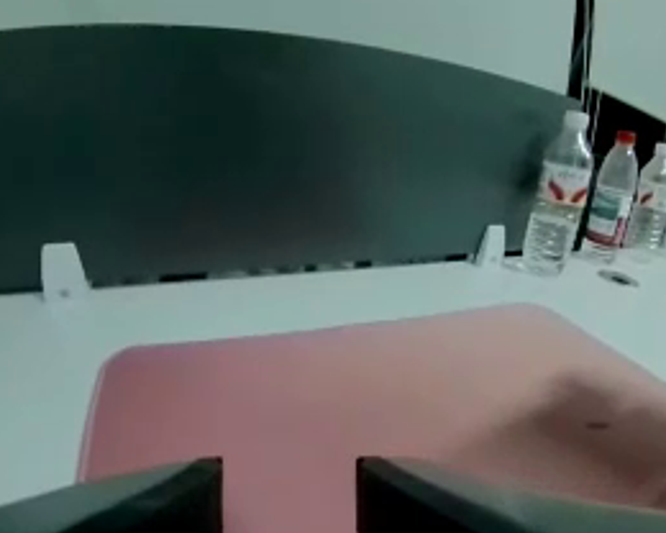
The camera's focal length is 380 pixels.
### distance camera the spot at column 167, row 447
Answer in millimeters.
approx. 191 mm

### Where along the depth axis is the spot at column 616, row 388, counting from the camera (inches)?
approx. 11.0 in

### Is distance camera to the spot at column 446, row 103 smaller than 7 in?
nope

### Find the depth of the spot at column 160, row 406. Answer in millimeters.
approx. 221 mm

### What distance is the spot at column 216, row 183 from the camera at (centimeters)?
approx. 35.8 cm

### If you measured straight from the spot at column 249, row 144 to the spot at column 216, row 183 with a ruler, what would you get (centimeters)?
approx. 4.9 cm

